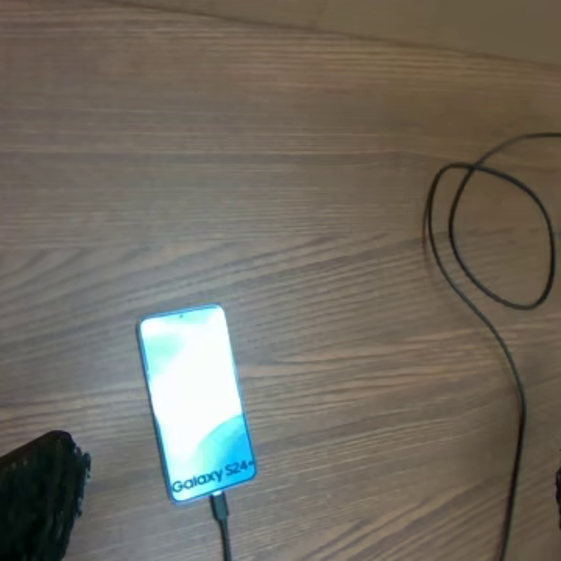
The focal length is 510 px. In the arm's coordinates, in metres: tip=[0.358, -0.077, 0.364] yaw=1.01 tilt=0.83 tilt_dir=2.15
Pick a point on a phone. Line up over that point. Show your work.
Phone: pixel (194, 390)
Going straight down, the gripper lands at: (137, 433)
Offset right in the image ~ 0.042 m
Offset up in the image ~ 0.037 m
Image right, in the arm's axes = (cos(yaw), sin(yaw)) = (cos(1.01), sin(1.01)) = (0.532, 0.847)
Image up, in the arm's axes = (-sin(yaw), cos(yaw)) = (-0.847, 0.532)
Move = offset right * image right + offset up * image up = 0.042 * (0.532, 0.847) + 0.037 * (-0.847, 0.532) = (-0.009, 0.055) m
New position = tip + move = (0.358, -0.077) + (-0.009, 0.055) = (0.349, -0.022) m
Length of the move = sqrt((-0.009)**2 + 0.055**2) = 0.056 m
Lined up to begin with (within 0.02 m)? 0.056 >= 0.02, so no
